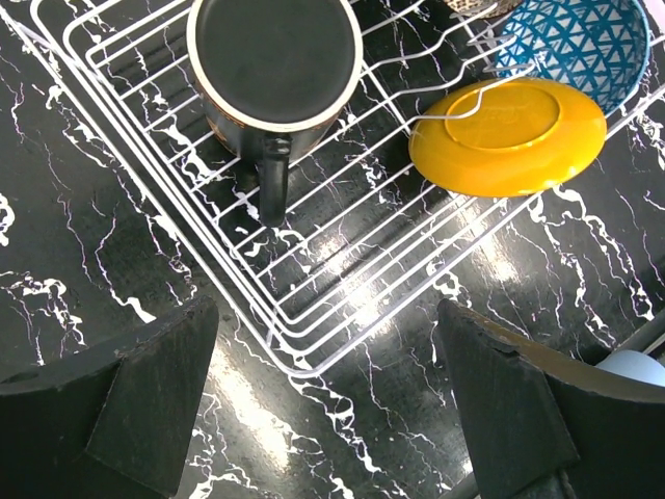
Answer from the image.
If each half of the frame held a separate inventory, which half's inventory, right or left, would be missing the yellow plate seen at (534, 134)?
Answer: Left.
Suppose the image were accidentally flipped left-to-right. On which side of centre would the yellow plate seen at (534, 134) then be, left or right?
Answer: Left.
